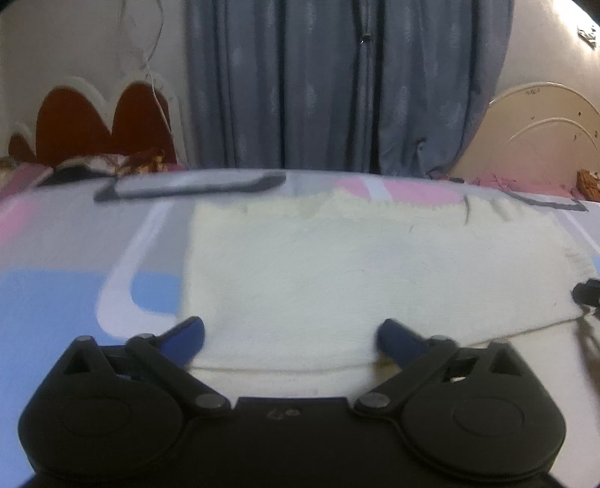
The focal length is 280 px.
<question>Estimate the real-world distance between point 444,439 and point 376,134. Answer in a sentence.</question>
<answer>Point 376,134 lies at a distance from point 444,439 of about 111.6 centimetres.</answer>
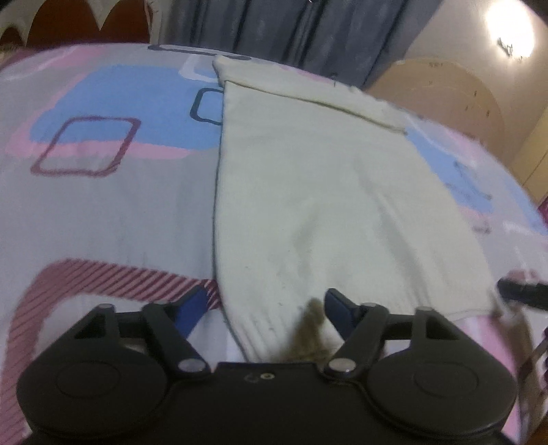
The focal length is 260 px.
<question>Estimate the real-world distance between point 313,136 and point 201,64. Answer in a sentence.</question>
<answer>Point 201,64 lies at a distance from point 313,136 of about 26.4 centimetres.</answer>
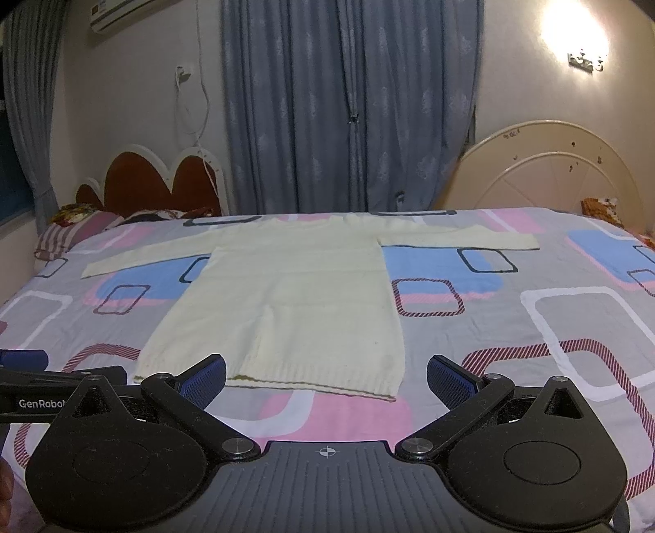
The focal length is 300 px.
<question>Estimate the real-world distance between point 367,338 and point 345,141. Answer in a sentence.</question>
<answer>Point 345,141 lies at a distance from point 367,338 of about 135.8 centimetres.</answer>
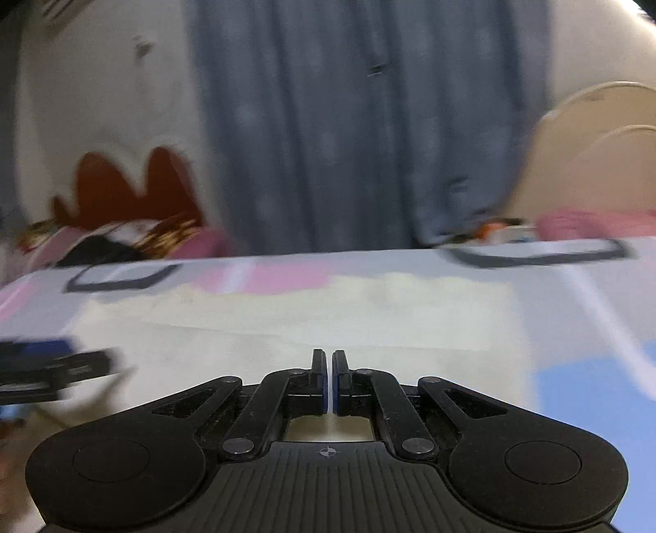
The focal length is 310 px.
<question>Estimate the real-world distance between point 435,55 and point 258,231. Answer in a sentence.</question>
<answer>Point 258,231 lies at a distance from point 435,55 of about 93.2 centimetres.</answer>
